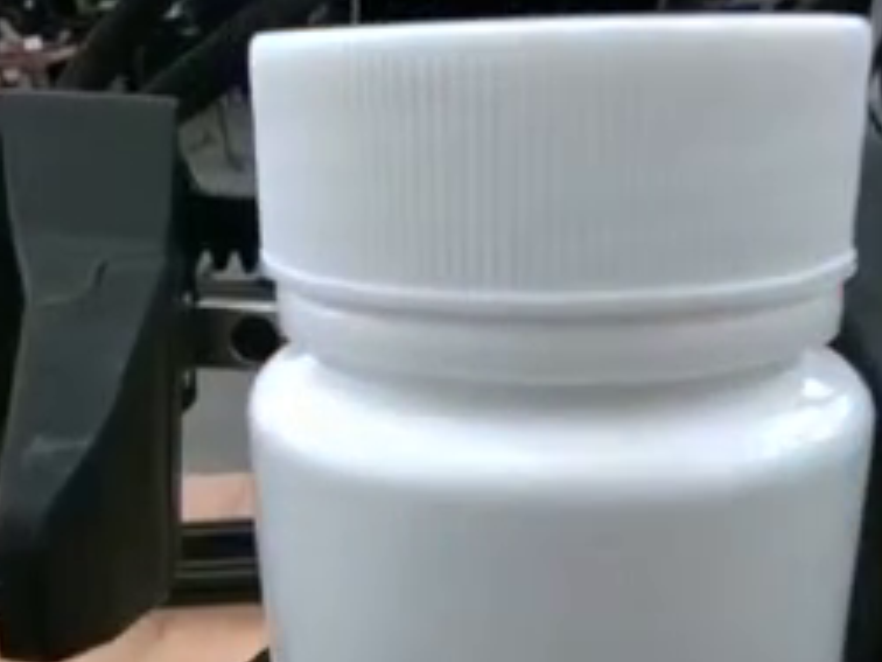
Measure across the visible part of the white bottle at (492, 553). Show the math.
Real size ≈ 3.6 cm
Opposite edges: (260, 553), (852, 553)
Apparent size = 852 − 260 = 592 px
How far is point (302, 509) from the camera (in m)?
0.07
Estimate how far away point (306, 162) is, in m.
0.06
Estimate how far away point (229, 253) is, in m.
0.15
